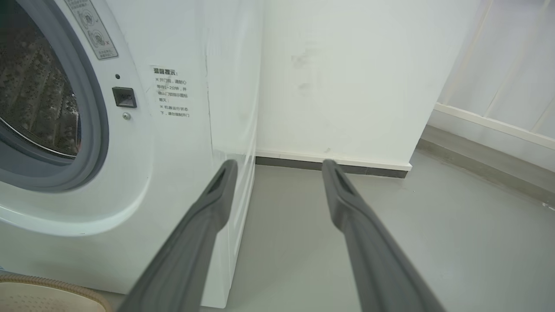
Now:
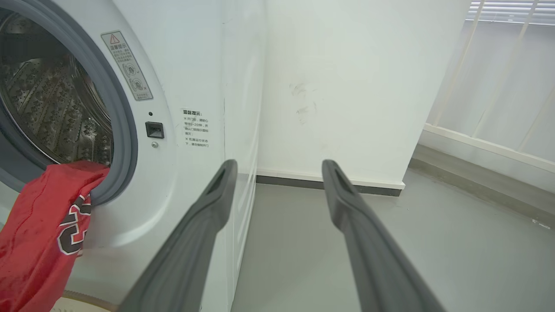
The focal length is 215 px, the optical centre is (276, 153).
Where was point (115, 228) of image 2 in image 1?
[94, 214]
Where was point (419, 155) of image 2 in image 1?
[427, 135]
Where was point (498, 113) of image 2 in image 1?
[513, 91]
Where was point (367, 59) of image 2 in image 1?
[377, 26]
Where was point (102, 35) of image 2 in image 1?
out of view
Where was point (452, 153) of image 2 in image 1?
[461, 133]
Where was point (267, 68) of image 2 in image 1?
[266, 38]
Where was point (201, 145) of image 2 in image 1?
[180, 114]
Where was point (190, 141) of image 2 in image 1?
[166, 110]
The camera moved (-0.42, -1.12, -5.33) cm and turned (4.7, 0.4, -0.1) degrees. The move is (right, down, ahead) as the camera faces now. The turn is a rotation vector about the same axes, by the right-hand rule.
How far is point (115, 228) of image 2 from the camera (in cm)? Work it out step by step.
Same point in image 1: (94, 214)
Lens distortion: too large to triangulate
Estimated depth ≈ 38.4 cm
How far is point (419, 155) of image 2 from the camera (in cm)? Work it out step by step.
Same point in image 1: (427, 135)
Lens distortion: small
Corrected for the turn = (427, 135) rotated by (-4.7, -0.4, 0.1) degrees = (424, 153)
Disparity in x = 424 − 419 = 5 px, too small to triangulate
Estimated depth ≈ 135.3 cm
